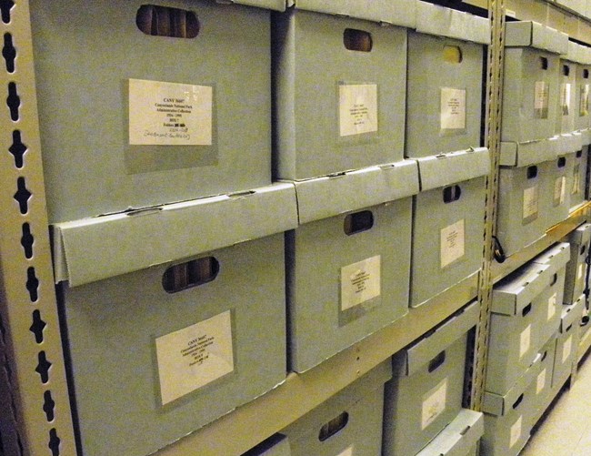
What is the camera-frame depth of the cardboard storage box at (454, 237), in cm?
100.7
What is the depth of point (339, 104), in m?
0.705
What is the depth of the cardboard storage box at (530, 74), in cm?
120.7
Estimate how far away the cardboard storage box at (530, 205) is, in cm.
126.5
